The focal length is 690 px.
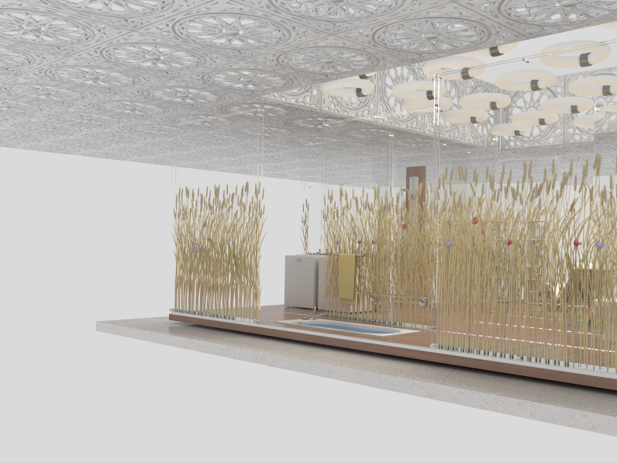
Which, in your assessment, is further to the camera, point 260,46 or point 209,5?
point 260,46

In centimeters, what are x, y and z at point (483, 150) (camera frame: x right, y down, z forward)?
(156, -72, 620)

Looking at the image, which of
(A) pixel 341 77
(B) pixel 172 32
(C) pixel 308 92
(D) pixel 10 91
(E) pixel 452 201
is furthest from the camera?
(C) pixel 308 92

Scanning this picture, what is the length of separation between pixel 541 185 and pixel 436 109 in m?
1.31

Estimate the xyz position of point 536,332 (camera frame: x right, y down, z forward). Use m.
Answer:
(1.91, 0.85, 5.80)

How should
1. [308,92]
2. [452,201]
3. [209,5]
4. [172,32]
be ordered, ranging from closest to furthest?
[209,5] < [172,32] < [452,201] < [308,92]

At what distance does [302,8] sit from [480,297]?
9.60 feet

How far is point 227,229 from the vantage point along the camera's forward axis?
8674mm

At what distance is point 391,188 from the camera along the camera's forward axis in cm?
845

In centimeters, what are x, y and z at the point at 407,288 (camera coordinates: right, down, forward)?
(118, 69, 825)

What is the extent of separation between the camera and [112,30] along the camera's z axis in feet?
19.6

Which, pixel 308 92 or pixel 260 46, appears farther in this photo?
pixel 308 92

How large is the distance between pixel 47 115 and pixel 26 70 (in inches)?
108

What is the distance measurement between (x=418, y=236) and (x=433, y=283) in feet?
5.57

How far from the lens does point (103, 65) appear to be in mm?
7149

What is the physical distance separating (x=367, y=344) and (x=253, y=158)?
2.73m

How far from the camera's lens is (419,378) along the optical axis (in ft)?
19.3

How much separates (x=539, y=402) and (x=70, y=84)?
20.3 ft

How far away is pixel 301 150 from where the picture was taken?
13251 mm

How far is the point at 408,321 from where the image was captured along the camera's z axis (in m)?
8.23

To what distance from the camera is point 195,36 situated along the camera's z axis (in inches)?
243

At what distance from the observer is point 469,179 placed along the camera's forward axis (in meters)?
6.29

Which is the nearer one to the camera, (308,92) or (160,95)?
(160,95)
